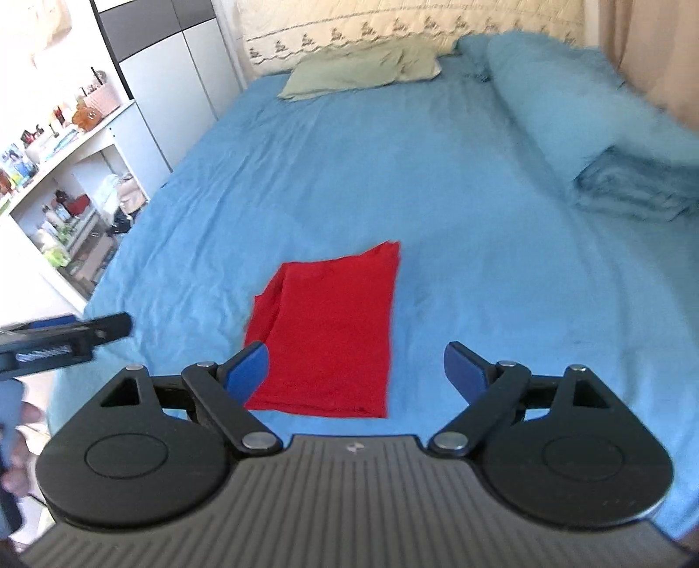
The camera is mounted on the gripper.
**Question:** What is the depth value of pixel (x=161, y=262)? No need to be exact. Use a full sentence.
**Answer:** In this image, the depth of pixel (x=161, y=262) is roughly 69 centimeters.

**Question:** Which one is closer to the lens, pixel (x=267, y=84) or pixel (x=409, y=291), in this image? Use a full sentence.
**Answer:** Comparing pixel (x=267, y=84) and pixel (x=409, y=291), the smaller distance from the camera belongs to pixel (x=409, y=291).

**Question:** Identify the one closer to the camera: pixel (x=182, y=28) or pixel (x=500, y=491). Use a full sentence.
**Answer:** Weighing pixel (x=182, y=28) against pixel (x=500, y=491) for camera distance, the nearer is pixel (x=500, y=491).

**Question:** I want to know how far pixel (x=185, y=35) is from the camera. No need to be exact. Use a full sentence.
**Answer:** From where the picture was taken, pixel (x=185, y=35) is about 105 centimeters away.

**Question:** Camera-to-pixel (x=545, y=176) range? No need to be exact. Use a full sentence.
**Answer:** The distance from the camera to pixel (x=545, y=176) comes out to 65 centimeters.

